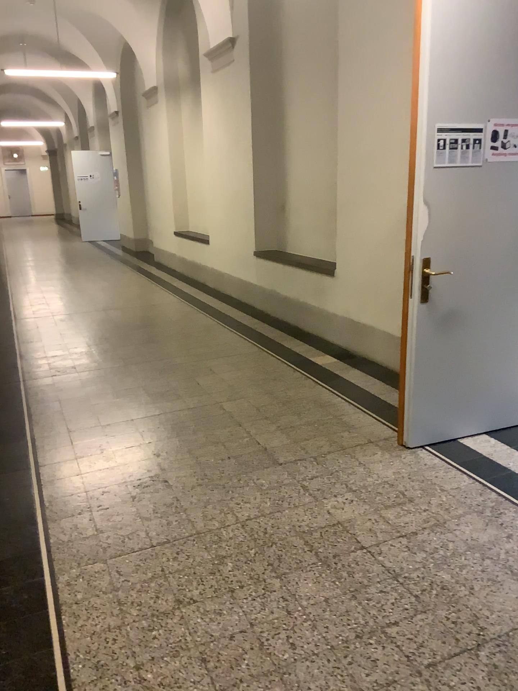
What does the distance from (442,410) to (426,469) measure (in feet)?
1.41

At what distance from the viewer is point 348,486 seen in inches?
114

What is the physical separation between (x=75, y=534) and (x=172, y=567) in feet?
1.68

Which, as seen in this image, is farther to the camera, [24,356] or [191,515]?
[24,356]

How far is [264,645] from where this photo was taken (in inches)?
75.6

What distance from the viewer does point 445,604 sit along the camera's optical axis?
206 cm

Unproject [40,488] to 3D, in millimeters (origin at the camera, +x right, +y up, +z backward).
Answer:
(-1103, -764, -2914)

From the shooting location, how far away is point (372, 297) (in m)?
4.70

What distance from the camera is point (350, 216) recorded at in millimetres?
4887

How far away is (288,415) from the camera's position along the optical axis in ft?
12.4

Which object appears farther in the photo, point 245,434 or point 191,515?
point 245,434

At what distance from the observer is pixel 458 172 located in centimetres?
297

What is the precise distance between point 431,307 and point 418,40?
130 centimetres

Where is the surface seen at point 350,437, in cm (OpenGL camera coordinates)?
(55, -59, -342)

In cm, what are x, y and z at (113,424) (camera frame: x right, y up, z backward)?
(-93, -55, -368)

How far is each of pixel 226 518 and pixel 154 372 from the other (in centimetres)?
212

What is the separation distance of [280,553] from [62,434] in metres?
1.75

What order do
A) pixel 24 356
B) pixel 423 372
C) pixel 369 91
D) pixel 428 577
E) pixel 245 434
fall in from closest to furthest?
pixel 428 577 < pixel 423 372 < pixel 245 434 < pixel 369 91 < pixel 24 356

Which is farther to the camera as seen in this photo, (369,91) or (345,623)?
(369,91)

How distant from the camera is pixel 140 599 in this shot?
214cm

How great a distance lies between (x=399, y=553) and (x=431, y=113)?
204 cm

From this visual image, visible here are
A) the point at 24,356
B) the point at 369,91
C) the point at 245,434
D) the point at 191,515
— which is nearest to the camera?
the point at 191,515

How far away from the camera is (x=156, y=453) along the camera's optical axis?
3289 millimetres
